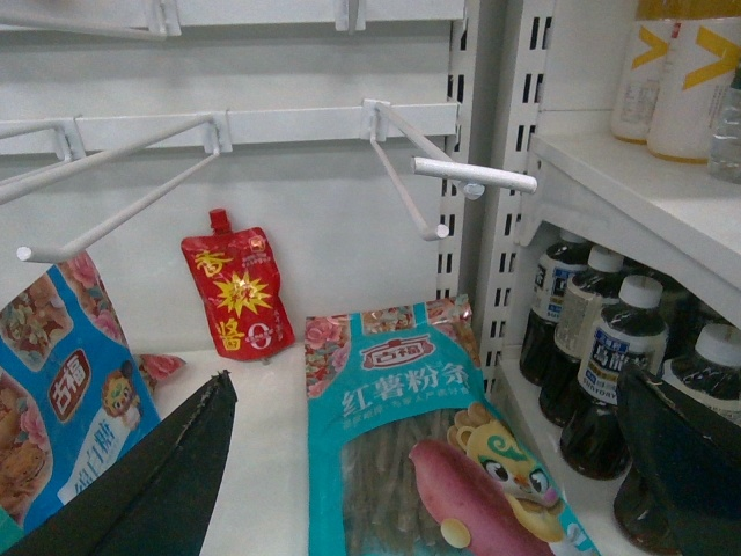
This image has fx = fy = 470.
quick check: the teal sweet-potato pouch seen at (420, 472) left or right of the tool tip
Right.
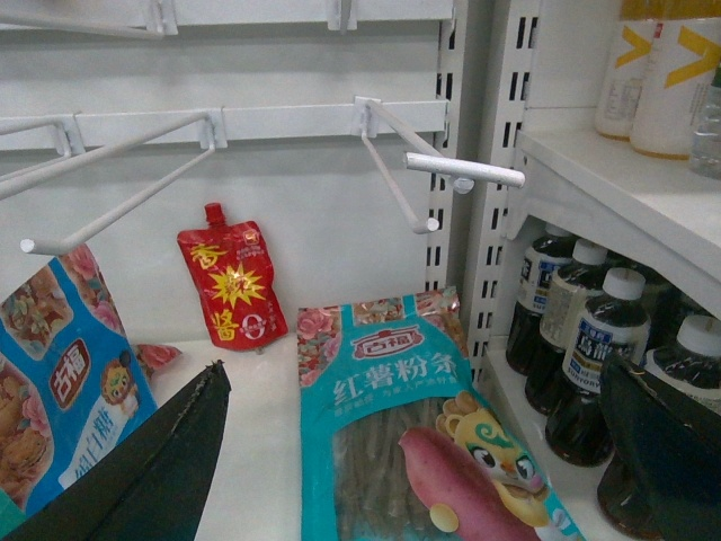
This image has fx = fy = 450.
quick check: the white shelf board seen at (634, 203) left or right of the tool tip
Right.
